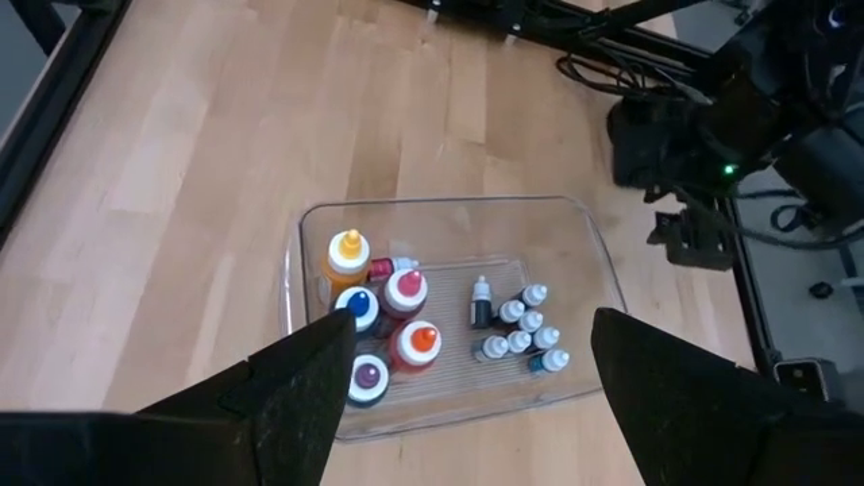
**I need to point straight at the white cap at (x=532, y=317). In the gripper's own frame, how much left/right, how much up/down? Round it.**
7 cm to the right / 13 cm down.

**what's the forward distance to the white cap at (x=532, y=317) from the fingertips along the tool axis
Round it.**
About 24 cm.

